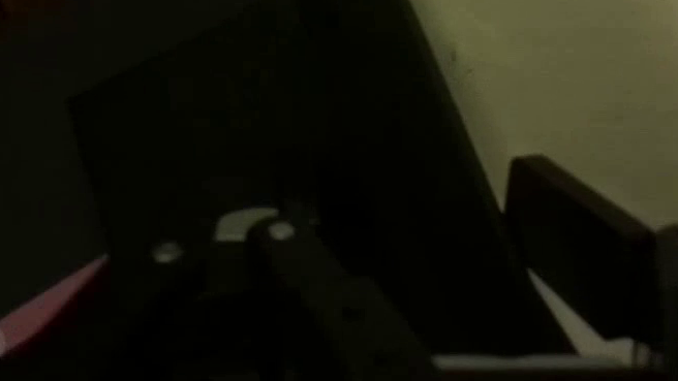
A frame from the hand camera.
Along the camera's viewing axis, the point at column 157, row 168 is 19.5 centimeters out.
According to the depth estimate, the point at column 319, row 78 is 17.9 centimeters from the camera.
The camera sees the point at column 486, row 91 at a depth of 18.2 centimeters.
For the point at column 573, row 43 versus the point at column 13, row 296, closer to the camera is the point at column 573, row 43.
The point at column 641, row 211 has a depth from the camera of 16.6 centimeters.
